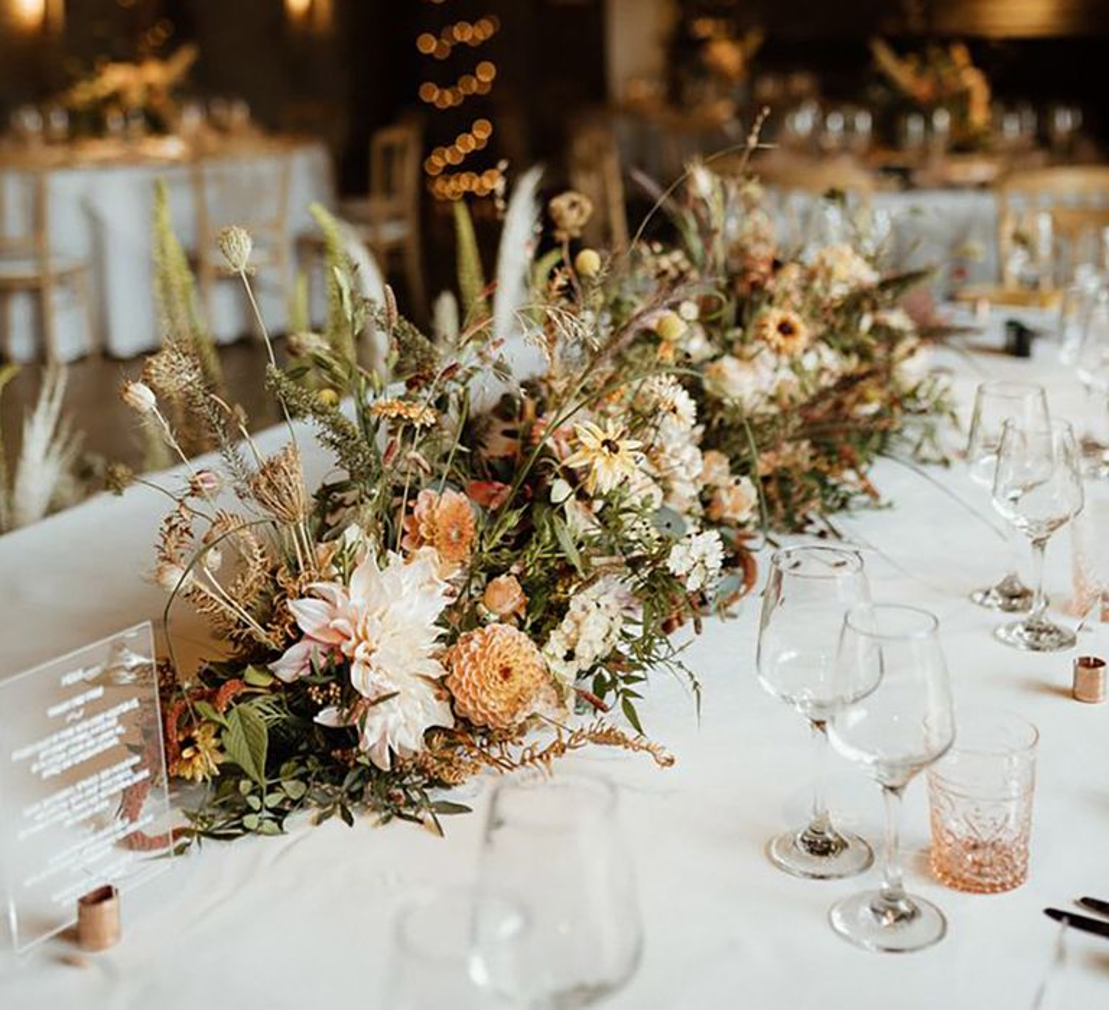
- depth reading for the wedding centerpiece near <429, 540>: 1.53 m
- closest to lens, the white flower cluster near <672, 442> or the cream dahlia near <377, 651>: the cream dahlia
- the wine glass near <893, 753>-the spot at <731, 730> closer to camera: the wine glass near <893, 753>
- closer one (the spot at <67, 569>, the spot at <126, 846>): the spot at <126, 846>
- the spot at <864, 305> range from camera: 2.21 m
